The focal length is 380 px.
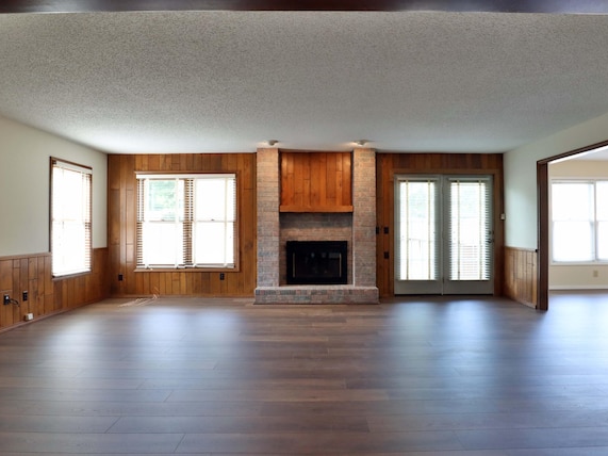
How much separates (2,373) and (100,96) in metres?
2.56

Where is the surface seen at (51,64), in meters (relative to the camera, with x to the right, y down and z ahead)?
(-1.94, -1.26, 2.99)

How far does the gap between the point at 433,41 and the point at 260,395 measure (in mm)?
2723

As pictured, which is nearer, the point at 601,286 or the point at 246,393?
the point at 246,393

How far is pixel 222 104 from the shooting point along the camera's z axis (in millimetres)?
3973

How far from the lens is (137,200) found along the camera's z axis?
6703 mm

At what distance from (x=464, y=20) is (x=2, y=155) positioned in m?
5.06

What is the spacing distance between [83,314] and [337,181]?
4.31 m

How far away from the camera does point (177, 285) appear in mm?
6671

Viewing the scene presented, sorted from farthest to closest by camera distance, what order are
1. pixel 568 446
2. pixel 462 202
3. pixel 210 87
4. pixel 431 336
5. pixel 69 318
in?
1. pixel 462 202
2. pixel 69 318
3. pixel 431 336
4. pixel 210 87
5. pixel 568 446

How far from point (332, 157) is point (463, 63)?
3734 millimetres

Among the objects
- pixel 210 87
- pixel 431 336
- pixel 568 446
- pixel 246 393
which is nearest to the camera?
pixel 568 446

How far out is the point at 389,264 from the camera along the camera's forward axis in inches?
261

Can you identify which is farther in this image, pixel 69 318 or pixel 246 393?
pixel 69 318

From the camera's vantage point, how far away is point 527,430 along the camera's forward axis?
85.4 inches

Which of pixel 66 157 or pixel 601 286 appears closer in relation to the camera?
pixel 66 157

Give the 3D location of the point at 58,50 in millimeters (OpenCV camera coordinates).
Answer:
(-1742, -1258, 2747)

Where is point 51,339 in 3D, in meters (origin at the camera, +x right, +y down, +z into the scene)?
(-2.69, 1.19, 4.14)

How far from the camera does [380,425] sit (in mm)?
2255

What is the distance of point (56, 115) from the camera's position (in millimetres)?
4399

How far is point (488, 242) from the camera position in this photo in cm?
659

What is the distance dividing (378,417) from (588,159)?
7.40 metres

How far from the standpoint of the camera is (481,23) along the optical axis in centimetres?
233
